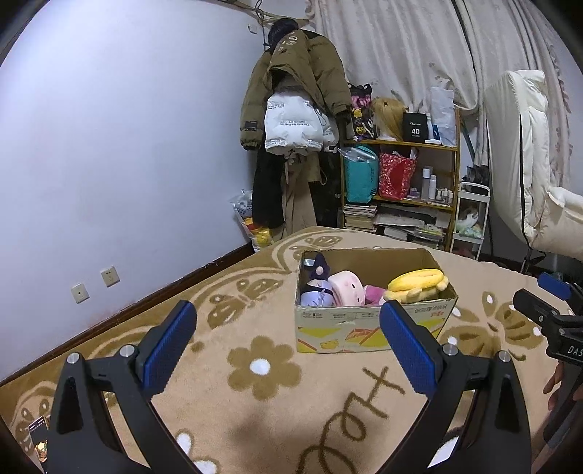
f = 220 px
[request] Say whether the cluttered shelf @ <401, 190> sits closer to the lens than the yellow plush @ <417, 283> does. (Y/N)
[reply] N
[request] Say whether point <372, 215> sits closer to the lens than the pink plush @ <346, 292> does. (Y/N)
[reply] N
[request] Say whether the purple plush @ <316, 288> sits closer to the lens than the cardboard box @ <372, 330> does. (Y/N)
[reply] N
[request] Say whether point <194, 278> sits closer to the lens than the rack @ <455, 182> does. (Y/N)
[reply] N
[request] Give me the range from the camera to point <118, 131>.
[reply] 764mm
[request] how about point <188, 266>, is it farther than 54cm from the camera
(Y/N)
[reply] Y
